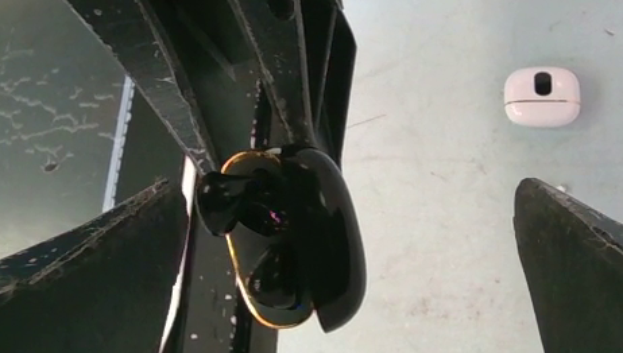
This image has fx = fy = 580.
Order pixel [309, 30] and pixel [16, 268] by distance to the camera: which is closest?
pixel [16, 268]
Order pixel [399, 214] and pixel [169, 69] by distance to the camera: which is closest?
pixel [169, 69]
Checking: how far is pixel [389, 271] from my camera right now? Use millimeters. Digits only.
434
